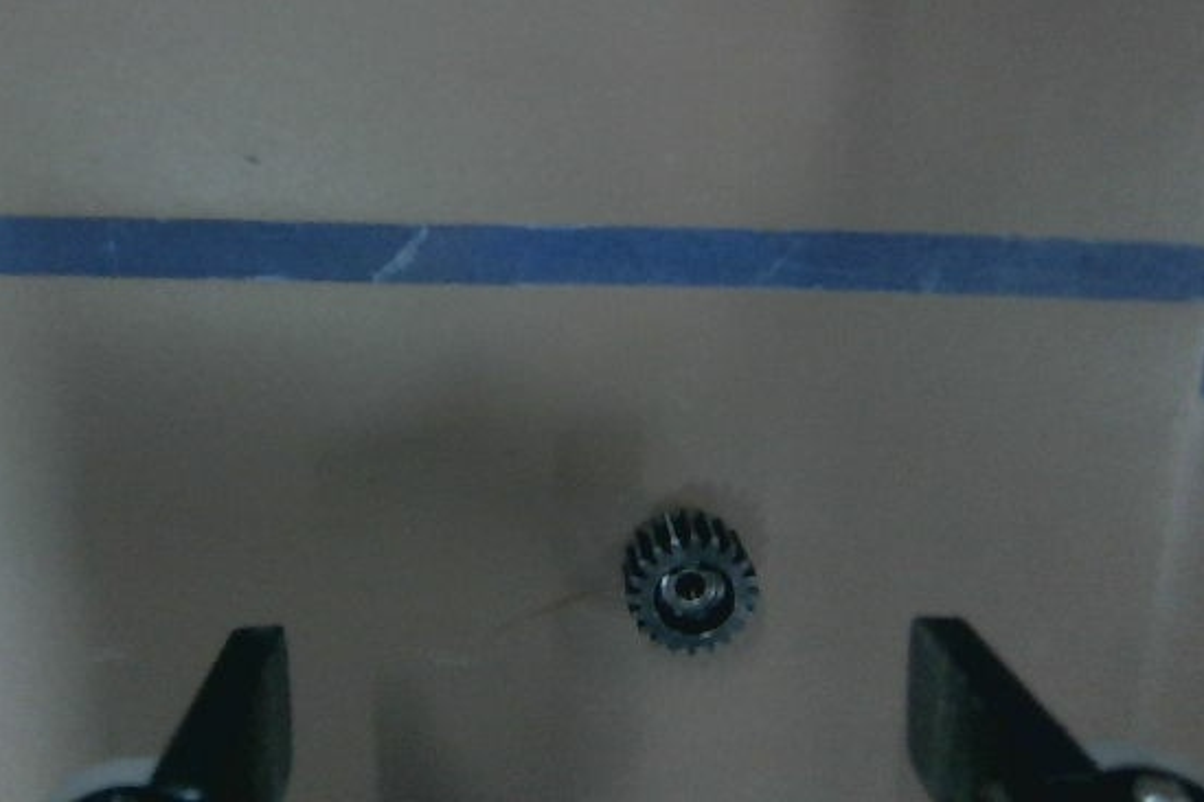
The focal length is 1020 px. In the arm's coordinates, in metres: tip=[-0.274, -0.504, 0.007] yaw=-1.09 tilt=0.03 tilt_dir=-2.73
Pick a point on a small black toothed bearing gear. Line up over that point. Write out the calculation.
Small black toothed bearing gear: at (689, 573)
Where the gripper would land: (584, 593)
Offset right in the image ~ 0.018 m
Offset up in the image ~ 0.006 m
Image right, in the arm's axes = (cos(yaw), sin(yaw)) = (cos(-1.09), sin(-1.09)) = (0.462, -0.887)
Image up, in the arm's axes = (-sin(yaw), cos(yaw)) = (0.887, 0.462)
Move = offset right * image right + offset up * image up = 0.018 * (0.462, -0.887) + 0.006 * (0.887, 0.462) = (0.014, -0.013) m
Goal = tip + move = (-0.274, -0.504) + (0.014, -0.013) = (-0.260, -0.517) m
Distance to move = sqrt(0.014**2 + (-0.013)**2) = 0.019 m
Lined up before the move (within 0.02 m)? 0.019 < 0.02, so yes
